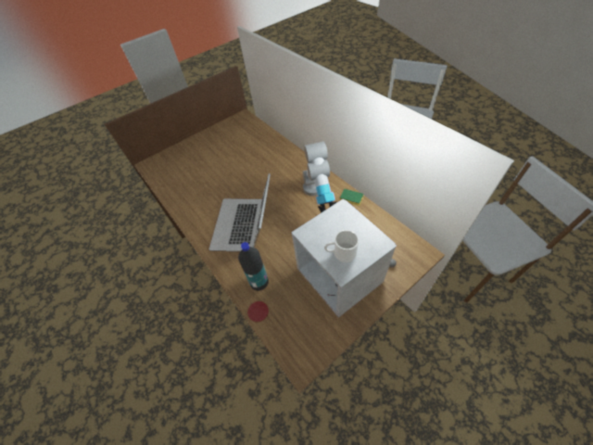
Is the sponge @ (x=351, y=197) farther from the camera than the coaster @ (x=258, y=311)? Return a boolean. true
Estimate the camera's range to the bottle @ (x=253, y=267). No need to be exact. The distance between the lens and the bottle @ (x=253, y=267) is 1.2 m.
Which one is closer up, the mug @ (x=345, y=242) or the spot at (x=129, y=319)? Between the spot at (x=129, y=319) and the mug @ (x=345, y=242), the nearer to the camera turns out to be the mug @ (x=345, y=242).
Guess how far the spot at (x=249, y=169) is from the lens. No need to be exact. The distance from the camera to the spot at (x=249, y=169) is 1.9 m.
How far off is the spot at (x=283, y=204) from whoever took this picture? No need to be exact. The spot at (x=283, y=204) lies at roughly 1.7 m from the camera.
Which has the lower depth value, the spot at (x=332, y=296) or the spot at (x=220, y=214)? Checking the spot at (x=332, y=296) against the spot at (x=220, y=214), the one with less depth is the spot at (x=332, y=296).
Need depth of the spot at (x=220, y=250) from the camera. No need to be exact. Relative to the camera, the spot at (x=220, y=250) sits at a depth of 1.5 m.
